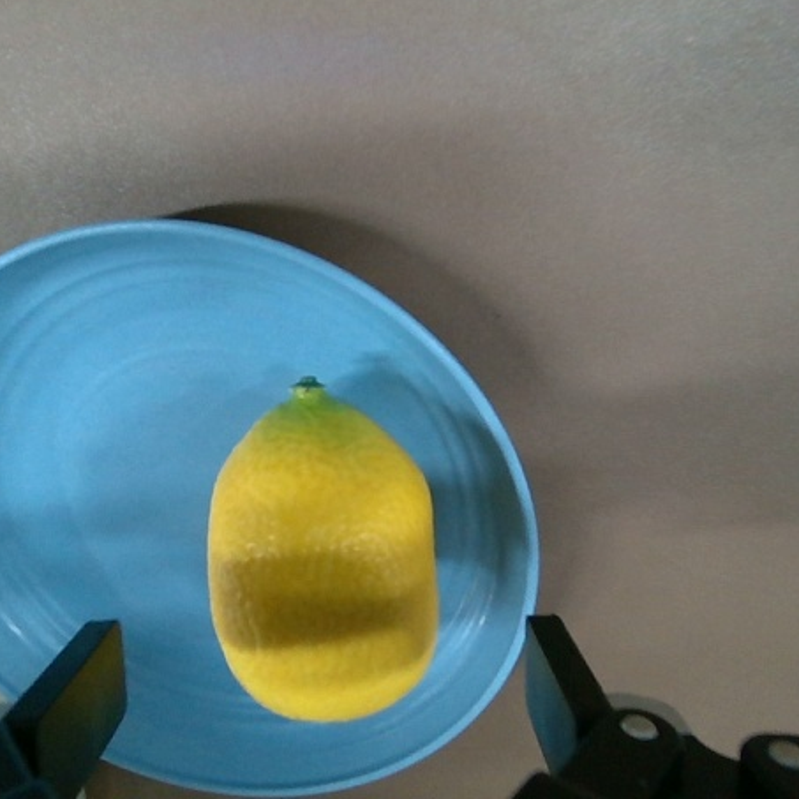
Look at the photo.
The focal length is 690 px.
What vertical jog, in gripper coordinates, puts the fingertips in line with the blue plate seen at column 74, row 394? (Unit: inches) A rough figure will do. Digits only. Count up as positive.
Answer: 2
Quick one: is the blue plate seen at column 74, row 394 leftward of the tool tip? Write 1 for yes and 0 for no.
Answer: 1
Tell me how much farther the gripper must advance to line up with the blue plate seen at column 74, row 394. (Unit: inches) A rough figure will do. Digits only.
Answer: 2
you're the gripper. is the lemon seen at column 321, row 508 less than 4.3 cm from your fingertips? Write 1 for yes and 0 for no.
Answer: 1
